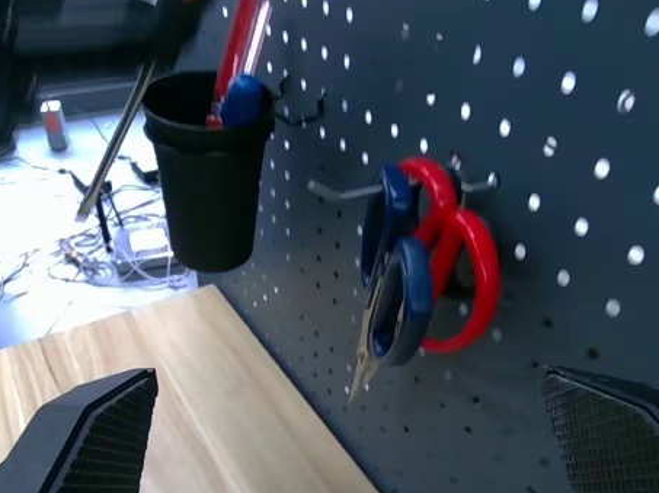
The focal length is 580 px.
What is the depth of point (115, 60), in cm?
25.4
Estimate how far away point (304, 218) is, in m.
0.42
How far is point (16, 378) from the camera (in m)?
0.56
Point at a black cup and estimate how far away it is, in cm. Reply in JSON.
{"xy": [207, 166], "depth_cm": 34.0}
